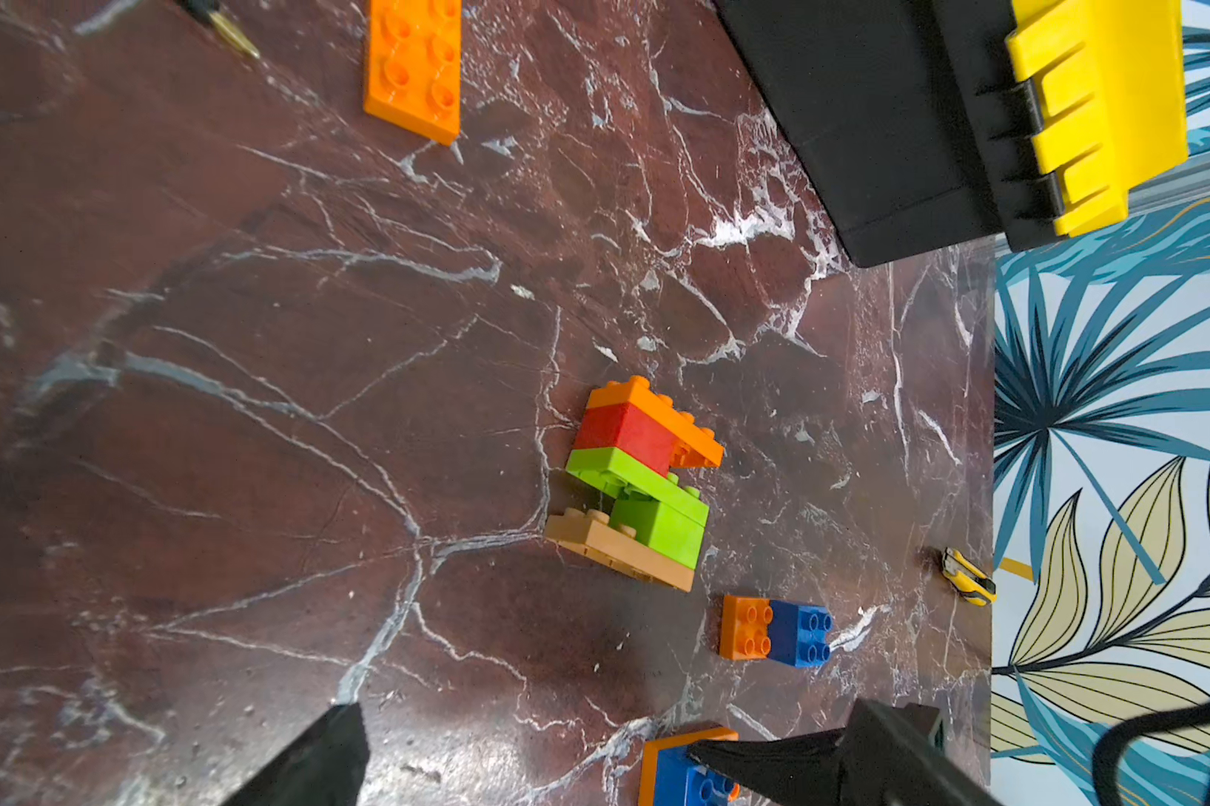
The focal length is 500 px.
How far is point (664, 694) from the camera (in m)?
0.254
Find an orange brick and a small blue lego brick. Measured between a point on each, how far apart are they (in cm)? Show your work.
Orange brick: pixel (431, 63), depth ≈ 18.1 cm
Small blue lego brick: pixel (801, 626), depth ≈ 28.5 cm
Offset in the image plane ≈ 28.9 cm
Depth offset = 28.5 - 18.1 = 10.4 cm
Distance = √(offset in the image plane² + depth offset²) = √(28.9² + 10.4²) = 30.7 cm
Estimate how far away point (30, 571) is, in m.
0.121
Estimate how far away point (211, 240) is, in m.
0.146
